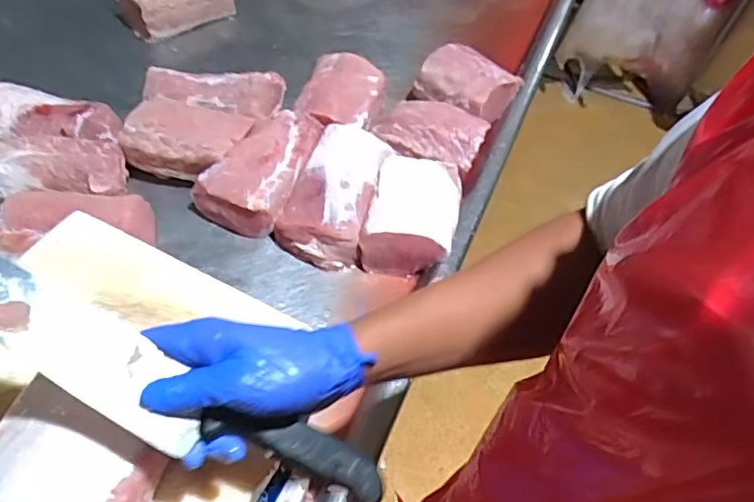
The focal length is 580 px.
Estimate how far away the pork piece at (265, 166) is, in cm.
82.9
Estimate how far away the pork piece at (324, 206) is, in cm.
81.4
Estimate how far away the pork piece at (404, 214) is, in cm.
80.6
